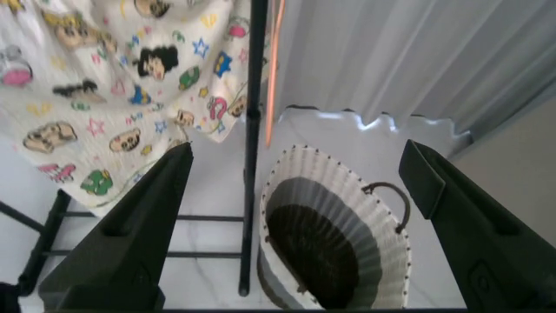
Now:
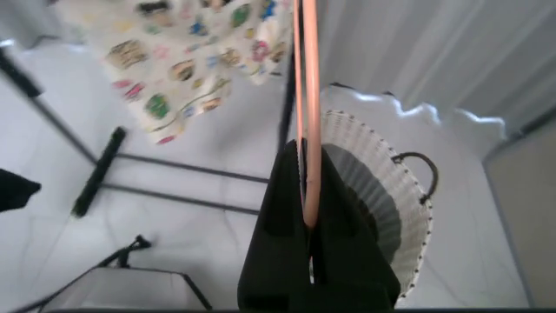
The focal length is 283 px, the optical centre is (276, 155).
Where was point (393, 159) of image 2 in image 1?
[363, 190]
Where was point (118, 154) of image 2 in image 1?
[68, 213]
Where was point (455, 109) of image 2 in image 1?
[409, 116]
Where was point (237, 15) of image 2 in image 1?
[185, 78]
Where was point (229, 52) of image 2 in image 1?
[181, 115]
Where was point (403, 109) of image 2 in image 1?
[364, 123]
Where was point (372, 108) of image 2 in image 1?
[334, 126]
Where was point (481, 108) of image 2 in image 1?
[434, 114]
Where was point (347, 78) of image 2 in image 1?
[305, 99]
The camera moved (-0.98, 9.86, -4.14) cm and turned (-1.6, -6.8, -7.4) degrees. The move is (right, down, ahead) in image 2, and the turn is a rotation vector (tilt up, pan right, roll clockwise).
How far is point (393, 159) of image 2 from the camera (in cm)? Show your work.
In image 1: (363, 190)
Lens distortion: small
Without the rotation = (363, 190) rotated by (1.6, 6.8, 7.4) degrees = (396, 197)
Disparity in y = 197 − 159 = 38 px
Pixels from centre = 197 − 155 = 42 px
Depth = (focal length × move down − pixels from centre × move ahead) / disparity = (283 × 9.86 − 42 × (-4.14)) / 38 = (2790.38 − (-173.88)) / 38 = 2964.26 / 38 = 78.0 cm
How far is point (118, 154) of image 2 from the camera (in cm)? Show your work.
In image 1: (68, 213)
Lens distortion: small
Without the rotation = (68, 213) rotated by (1.6, 6.8, 7.4) degrees = (112, 178)
Disparity in y = 178 − 154 = 24 px
Pixels from centre = 178 − 155 = 23 px
Depth = (focal length × move down − pixels from centre × move ahead) / disparity = (283 × 9.86 − 23 × (-4.14)) / 24 = (2790.38 − (-95.22)) / 24 = 2885.6 / 24 = 120.2 cm
